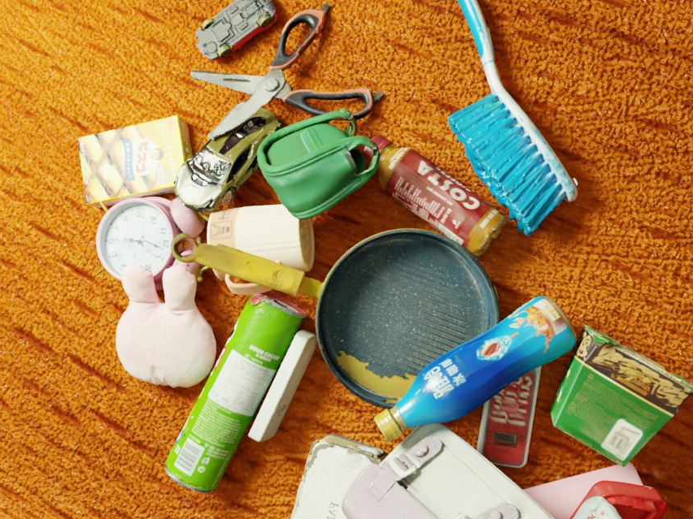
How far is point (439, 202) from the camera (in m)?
0.80
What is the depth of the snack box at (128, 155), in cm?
92.7
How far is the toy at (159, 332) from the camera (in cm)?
87.6
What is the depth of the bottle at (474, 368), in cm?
76.3
